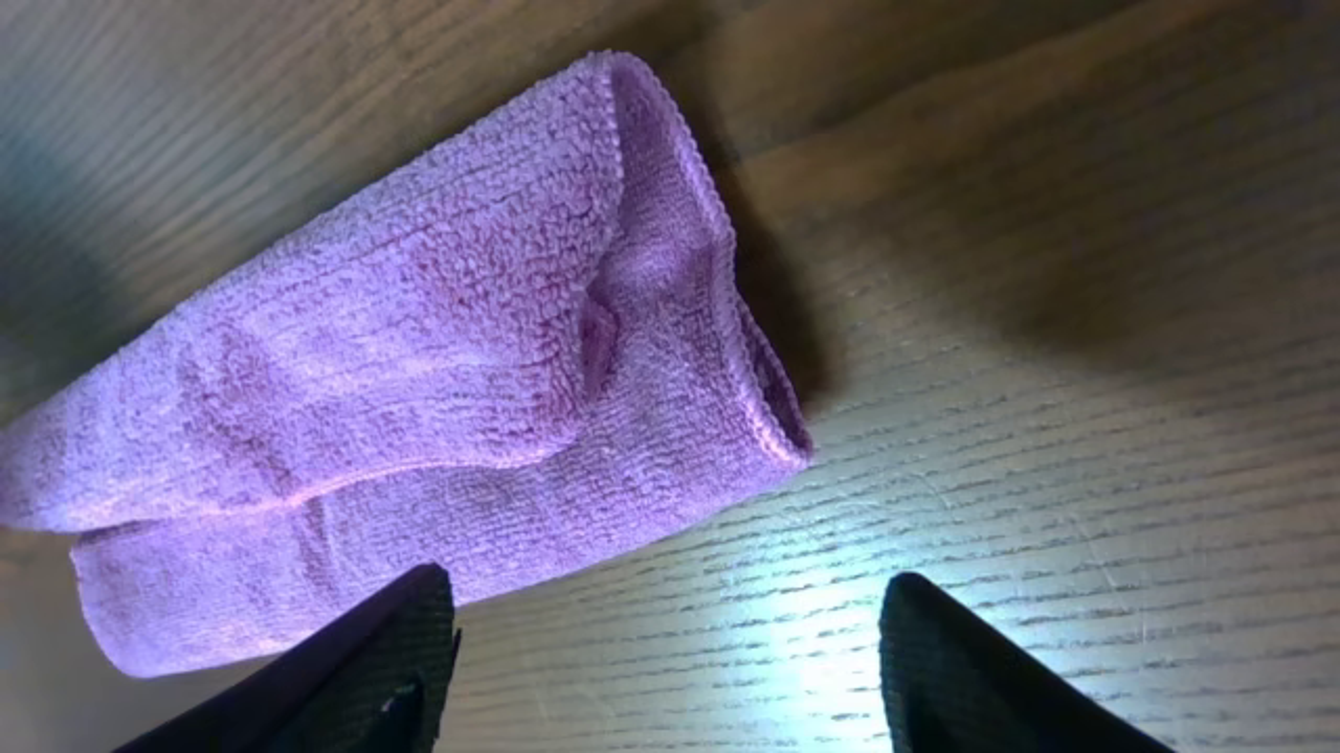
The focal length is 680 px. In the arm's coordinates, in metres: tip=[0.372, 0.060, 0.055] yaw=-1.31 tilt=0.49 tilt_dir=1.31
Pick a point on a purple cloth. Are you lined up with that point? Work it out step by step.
Purple cloth: at (472, 388)
Where the gripper would land: (787, 478)
Offset right in the image ≈ -0.065 m
Offset up in the image ≈ 0.020 m
Image right, in the arm's axes = (cos(yaw), sin(yaw)) = (cos(-1.31), sin(-1.31)) = (0.258, -0.966)
Image up, in the arm's axes = (-sin(yaw), cos(yaw)) = (0.966, 0.258)
Move = offset right · image right + offset up · image up = -0.065 · (0.258, -0.966) + 0.020 · (0.966, 0.258) = (0.003, 0.068) m
Target = tip + move = (0.372, 0.060) + (0.003, 0.068) = (0.375, 0.128) m
Length of the move = √(0.003² + 0.068²) = 0.068 m
Lined up (within 0.02 m)? 0.068 ≥ 0.02, so no
